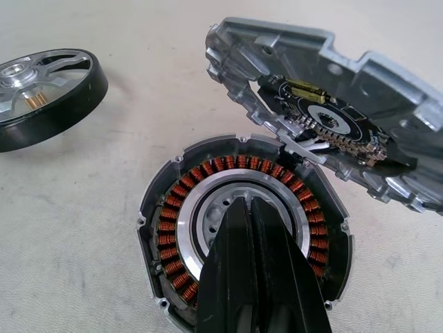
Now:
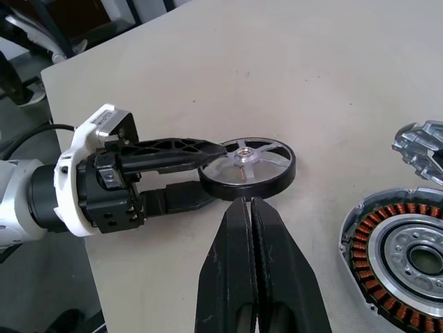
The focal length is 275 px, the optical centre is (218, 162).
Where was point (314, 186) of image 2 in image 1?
[142, 127]
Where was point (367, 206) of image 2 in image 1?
[193, 158]
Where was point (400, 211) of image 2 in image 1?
[228, 166]
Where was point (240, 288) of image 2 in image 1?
on the gripper
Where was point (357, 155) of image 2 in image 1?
[204, 90]
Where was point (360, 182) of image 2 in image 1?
[200, 124]
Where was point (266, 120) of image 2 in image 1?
[100, 31]
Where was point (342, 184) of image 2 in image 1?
[179, 126]
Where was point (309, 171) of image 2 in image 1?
[140, 106]
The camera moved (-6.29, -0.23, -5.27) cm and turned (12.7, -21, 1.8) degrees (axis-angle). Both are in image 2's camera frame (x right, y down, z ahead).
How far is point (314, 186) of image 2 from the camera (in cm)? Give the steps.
Match in image 1: (142, 127)
Lens distortion: small
With the camera's turn undone = (142, 127) rotated by (-12.7, 21, -1.8) degrees = (245, 190)
Disparity in x = 245 - 314 = -69 px
Pixels from centre = 245 - 218 = 27 px
Depth = (focal length * move right - pixels from centre * move ahead) / disparity = (275 * (-6.29) - 27 * (-5.27)) / (-69) = (-1729.75 - (-142.29)) / (-69) = -1587.46 / (-69) = 23.0 cm
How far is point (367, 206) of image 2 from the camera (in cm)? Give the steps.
Match in image 1: (193, 158)
Lens distortion: small
With the camera's turn undone = (193, 158) rotated by (-12.7, 21, -1.8) degrees = (298, 221)
Disparity in x = 298 - 367 = -69 px
Pixels from centre = 298 - 218 = 80 px
Depth = (focal length * move right - pixels from centre * move ahead) / disparity = (275 * (-6.29) - 80 * (-5.27)) / (-69) = (-1729.75 - (-421.6)) / (-69) = -1308.15 / (-69) = 19.0 cm
